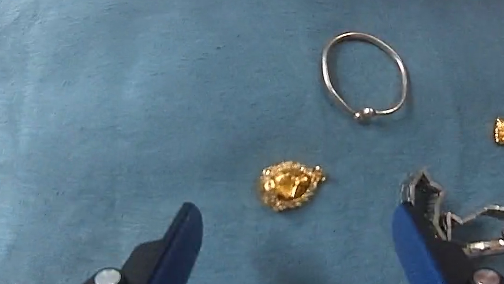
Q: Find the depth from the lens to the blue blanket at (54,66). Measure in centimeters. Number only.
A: 14.9
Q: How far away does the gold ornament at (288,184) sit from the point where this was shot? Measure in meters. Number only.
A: 0.151
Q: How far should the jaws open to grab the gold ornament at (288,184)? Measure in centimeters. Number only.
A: 2.0
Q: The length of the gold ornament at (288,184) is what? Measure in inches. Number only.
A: 1.2
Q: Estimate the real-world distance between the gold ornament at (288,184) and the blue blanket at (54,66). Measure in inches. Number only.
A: 5.2
